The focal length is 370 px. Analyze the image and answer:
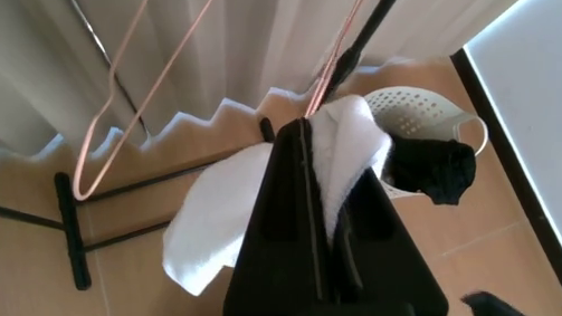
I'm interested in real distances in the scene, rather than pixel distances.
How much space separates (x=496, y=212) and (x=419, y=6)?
3.080ft

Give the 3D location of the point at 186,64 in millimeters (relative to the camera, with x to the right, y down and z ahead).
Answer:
(-265, -264, 1025)

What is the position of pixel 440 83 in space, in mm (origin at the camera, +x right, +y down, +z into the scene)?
(735, -347, 1678)

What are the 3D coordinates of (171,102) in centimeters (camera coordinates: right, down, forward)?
(-37.8, -19.5, 127.1)

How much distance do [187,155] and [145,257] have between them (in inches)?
15.11

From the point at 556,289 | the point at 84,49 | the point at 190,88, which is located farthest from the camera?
the point at 556,289

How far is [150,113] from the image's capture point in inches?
47.05

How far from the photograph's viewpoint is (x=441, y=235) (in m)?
1.474

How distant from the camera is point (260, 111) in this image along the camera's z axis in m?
1.492

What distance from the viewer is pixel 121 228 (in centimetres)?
127.9

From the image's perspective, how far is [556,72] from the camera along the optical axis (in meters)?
1.284

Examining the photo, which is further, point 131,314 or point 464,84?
point 464,84

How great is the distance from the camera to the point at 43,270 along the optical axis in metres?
1.206

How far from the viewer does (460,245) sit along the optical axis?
57.97 inches

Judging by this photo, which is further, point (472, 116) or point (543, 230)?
point (543, 230)

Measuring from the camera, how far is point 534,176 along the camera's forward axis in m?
1.495

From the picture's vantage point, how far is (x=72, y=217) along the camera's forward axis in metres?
1.249

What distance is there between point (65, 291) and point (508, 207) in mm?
1714

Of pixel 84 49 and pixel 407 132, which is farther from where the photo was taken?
pixel 407 132

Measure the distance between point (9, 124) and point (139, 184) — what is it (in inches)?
16.76

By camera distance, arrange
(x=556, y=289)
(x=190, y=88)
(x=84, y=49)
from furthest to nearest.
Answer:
(x=556, y=289) → (x=190, y=88) → (x=84, y=49)

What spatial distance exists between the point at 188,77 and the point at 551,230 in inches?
59.88

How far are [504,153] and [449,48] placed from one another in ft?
1.713
